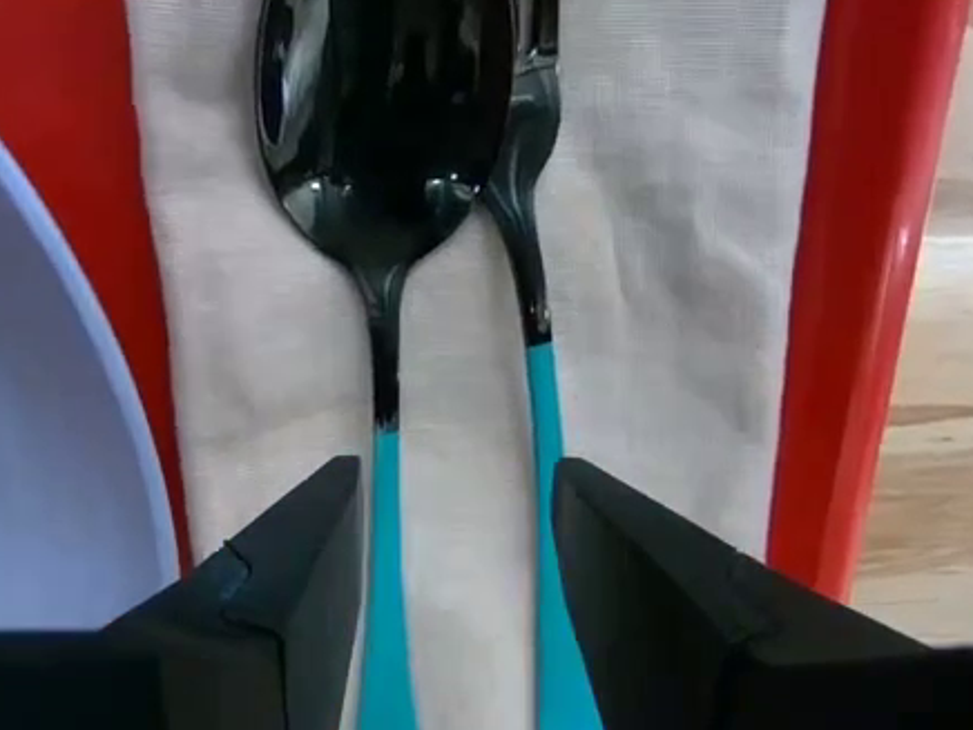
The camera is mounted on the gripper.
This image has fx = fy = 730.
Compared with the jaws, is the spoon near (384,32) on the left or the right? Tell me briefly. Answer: Going by the photo, left.
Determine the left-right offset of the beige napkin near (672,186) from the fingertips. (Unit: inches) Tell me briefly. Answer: Best guess: 1.6 inches right.
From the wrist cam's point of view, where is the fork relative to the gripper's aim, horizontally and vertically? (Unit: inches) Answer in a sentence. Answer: That's 1.0 inches right and 2.7 inches down.
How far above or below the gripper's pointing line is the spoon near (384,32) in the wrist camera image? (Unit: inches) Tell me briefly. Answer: A correction of 2.6 inches up.
